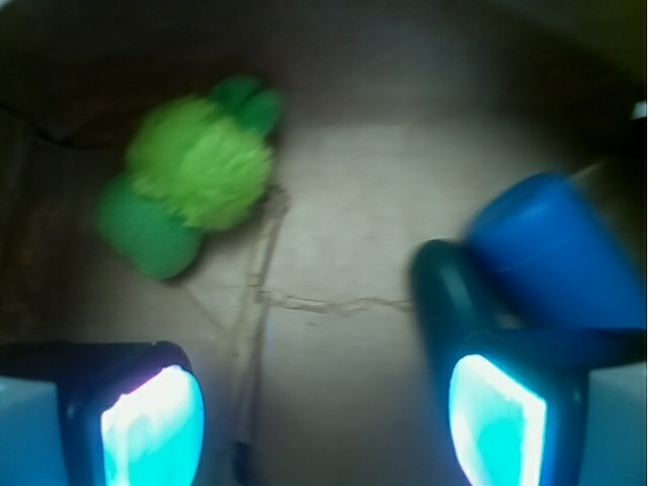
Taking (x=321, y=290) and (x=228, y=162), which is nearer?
(x=228, y=162)

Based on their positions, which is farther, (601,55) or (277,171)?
(277,171)

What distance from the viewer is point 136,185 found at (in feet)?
0.33

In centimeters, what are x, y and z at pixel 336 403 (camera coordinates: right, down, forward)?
(1.1, 5.7, 12.1)

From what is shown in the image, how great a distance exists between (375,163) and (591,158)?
0.285ft

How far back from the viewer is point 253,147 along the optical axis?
106mm

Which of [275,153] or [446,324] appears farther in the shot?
[275,153]

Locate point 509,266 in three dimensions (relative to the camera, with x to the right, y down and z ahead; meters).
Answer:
(0.061, 0.006, 0.098)

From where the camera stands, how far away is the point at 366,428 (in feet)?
0.39

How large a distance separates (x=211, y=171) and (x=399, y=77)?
8.0cm

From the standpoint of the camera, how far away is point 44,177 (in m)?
0.13

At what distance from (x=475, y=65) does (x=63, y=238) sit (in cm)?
17.7

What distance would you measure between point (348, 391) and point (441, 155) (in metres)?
0.10

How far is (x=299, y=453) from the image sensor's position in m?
0.12

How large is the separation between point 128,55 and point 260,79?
4.7 cm

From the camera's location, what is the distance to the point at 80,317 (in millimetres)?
131

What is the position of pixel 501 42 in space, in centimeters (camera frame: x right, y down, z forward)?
(6.5, -6.9, 10.5)

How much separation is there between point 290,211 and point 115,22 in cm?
8.6

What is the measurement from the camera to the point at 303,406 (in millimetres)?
122

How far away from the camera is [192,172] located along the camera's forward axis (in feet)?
0.32

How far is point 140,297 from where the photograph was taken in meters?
0.13
